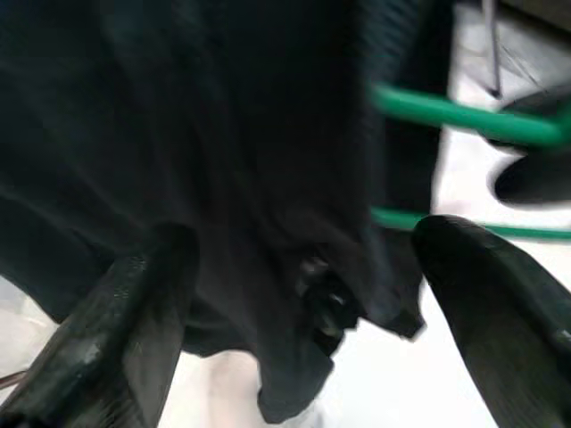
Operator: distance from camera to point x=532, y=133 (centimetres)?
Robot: Maybe 10.3 cm.
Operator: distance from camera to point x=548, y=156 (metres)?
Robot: That's 0.105 m.
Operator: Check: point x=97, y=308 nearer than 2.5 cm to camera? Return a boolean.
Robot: False
